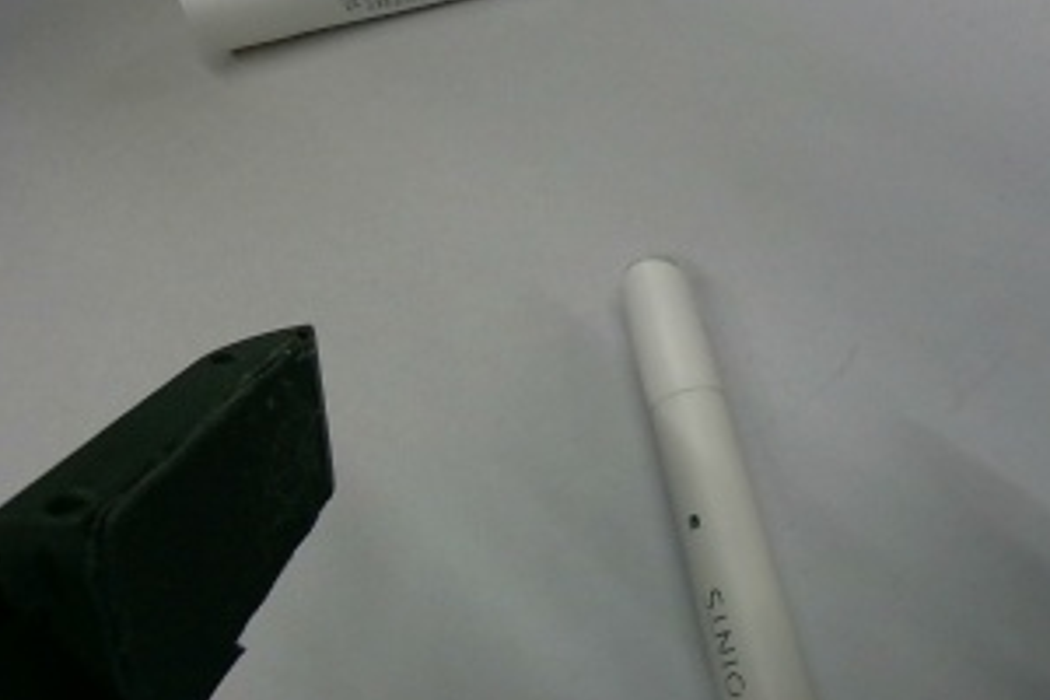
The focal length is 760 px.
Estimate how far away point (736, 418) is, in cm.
12.9
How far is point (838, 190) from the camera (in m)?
0.150
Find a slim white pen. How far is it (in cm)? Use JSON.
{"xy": [764, 680], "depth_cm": 9.8}
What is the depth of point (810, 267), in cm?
14.2
